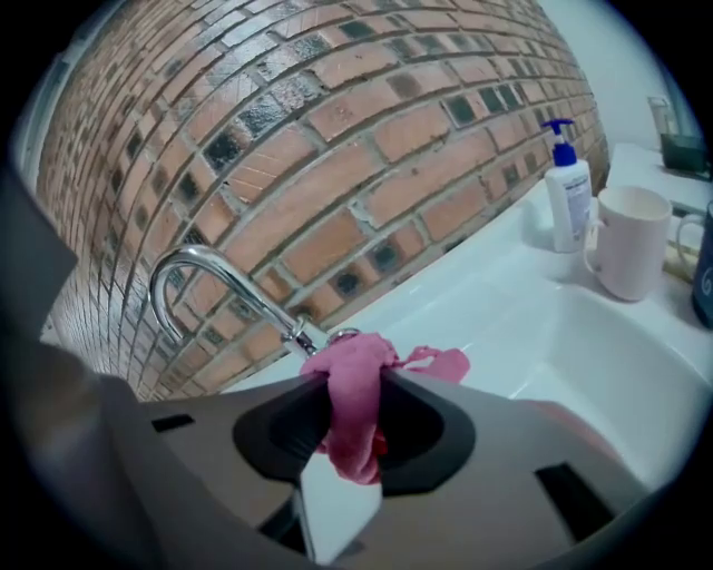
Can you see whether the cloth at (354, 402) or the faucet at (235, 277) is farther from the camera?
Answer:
the faucet
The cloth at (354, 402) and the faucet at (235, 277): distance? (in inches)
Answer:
5.7 inches
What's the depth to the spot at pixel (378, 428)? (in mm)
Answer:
89 millimetres
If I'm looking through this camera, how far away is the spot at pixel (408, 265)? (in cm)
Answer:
24.0 centimetres
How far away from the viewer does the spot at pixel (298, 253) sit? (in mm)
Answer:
213 millimetres
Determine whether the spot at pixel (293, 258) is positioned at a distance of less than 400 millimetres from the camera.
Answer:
yes
